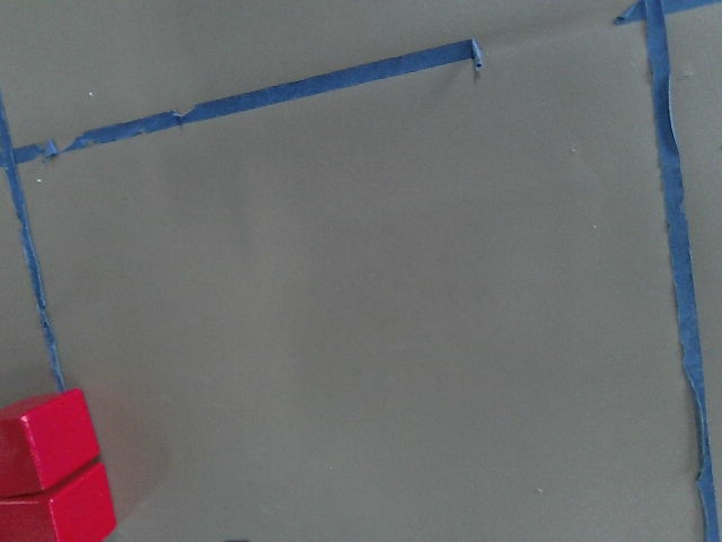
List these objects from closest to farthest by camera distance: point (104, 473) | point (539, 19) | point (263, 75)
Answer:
point (539, 19), point (263, 75), point (104, 473)

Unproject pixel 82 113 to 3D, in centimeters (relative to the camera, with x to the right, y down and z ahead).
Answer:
(-17.9, -10.0, 33.3)

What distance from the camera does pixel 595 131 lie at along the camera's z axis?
0.279 m

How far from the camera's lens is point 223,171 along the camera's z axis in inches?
12.62

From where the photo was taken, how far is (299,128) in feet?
1.012

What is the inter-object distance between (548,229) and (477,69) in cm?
9.6

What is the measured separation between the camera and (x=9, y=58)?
0.339 meters

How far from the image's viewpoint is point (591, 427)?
29.8 cm

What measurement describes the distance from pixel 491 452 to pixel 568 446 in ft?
0.143

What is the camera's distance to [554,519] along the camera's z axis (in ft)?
1.010

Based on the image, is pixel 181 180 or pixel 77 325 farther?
pixel 77 325

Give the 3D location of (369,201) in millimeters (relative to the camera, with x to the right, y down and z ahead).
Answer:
(4, -40, 306)

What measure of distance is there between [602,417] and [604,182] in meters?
0.132

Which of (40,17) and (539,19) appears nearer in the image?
(539,19)

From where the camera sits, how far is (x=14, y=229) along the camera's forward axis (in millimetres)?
353

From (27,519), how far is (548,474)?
31.8cm

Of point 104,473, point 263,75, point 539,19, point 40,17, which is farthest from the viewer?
point 104,473

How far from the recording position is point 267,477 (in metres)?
0.340

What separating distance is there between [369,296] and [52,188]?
0.223 m

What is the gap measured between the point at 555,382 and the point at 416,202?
13.0 centimetres

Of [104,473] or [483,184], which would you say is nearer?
[483,184]

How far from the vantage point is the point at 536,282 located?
0.963 ft

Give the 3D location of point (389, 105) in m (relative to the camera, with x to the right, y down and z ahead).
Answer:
(0.016, -0.093, 0.297)
